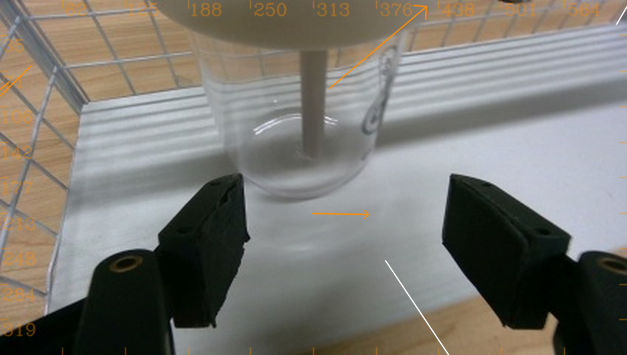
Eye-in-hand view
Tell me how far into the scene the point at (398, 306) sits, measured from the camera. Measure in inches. It's about 4.9 inches away.
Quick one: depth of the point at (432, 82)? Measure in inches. 7.7 inches, roughly.
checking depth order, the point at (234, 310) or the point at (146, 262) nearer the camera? Should be the point at (146, 262).
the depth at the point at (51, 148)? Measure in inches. It's about 7.2 inches away.
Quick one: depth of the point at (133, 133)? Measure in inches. Depth: 6.7 inches.
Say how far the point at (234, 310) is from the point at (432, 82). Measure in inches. ~6.6 inches
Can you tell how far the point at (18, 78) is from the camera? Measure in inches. 8.5 inches or so.
